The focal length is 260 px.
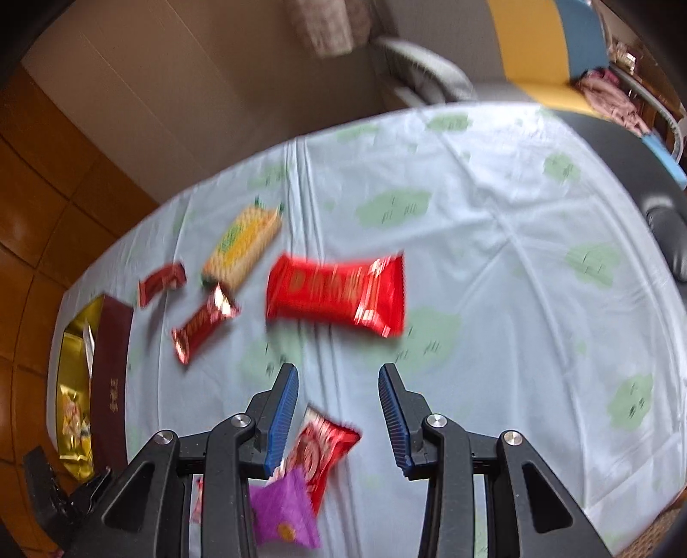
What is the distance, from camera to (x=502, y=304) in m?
0.164

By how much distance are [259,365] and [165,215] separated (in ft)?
1.157

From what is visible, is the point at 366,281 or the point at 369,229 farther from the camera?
the point at 369,229

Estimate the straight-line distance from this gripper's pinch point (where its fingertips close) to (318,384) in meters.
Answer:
0.059

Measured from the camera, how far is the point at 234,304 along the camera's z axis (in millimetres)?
221

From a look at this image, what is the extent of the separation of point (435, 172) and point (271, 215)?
6.58 inches

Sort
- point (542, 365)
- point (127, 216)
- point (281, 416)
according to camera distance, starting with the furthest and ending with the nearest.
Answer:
point (127, 216) > point (542, 365) > point (281, 416)

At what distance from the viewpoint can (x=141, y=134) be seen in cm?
86.3

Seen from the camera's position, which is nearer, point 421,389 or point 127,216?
point 421,389

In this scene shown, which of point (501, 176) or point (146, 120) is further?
point (146, 120)

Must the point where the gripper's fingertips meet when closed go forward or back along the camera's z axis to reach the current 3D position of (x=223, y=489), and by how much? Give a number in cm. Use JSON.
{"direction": "back", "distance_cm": 8.2}

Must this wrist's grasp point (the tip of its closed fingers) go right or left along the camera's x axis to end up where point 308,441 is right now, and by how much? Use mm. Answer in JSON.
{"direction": "left", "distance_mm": 20}

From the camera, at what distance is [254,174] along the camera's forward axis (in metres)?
0.314

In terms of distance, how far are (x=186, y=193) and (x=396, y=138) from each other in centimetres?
34.6

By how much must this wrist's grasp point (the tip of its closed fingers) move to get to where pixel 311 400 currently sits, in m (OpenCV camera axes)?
(-0.020, 0.035, 0.049)

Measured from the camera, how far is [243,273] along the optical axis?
0.772 feet

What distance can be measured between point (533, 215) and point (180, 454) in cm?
28.0

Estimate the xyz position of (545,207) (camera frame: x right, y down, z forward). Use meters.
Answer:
(0.191, -0.085, 0.176)

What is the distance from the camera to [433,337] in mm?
172

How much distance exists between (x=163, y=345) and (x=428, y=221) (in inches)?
11.70

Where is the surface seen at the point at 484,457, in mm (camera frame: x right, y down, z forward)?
(45, 48, 61)

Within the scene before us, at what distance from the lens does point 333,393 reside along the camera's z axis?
0.176m

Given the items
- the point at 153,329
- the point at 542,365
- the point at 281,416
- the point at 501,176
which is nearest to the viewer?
the point at 281,416

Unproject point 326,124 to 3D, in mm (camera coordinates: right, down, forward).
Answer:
(-56, -843, 1061)

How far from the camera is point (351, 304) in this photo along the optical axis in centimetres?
18.6

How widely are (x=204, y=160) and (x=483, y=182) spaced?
4.611 ft

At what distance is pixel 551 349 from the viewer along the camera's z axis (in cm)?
13.8
